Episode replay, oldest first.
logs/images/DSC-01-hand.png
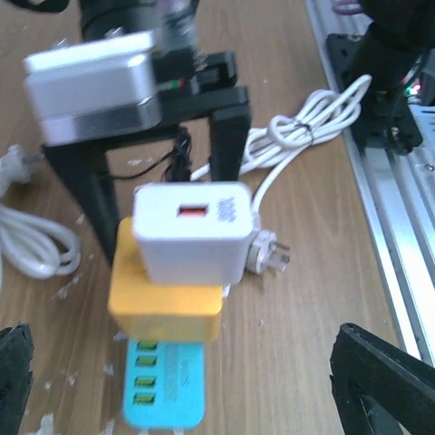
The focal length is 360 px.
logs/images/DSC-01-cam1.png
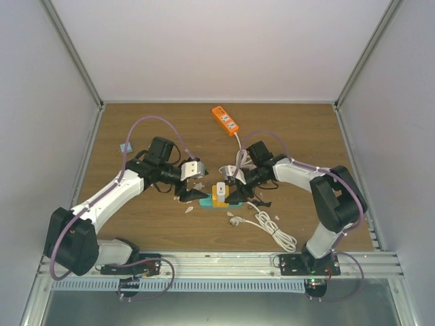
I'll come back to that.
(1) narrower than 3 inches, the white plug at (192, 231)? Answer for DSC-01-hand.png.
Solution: yes
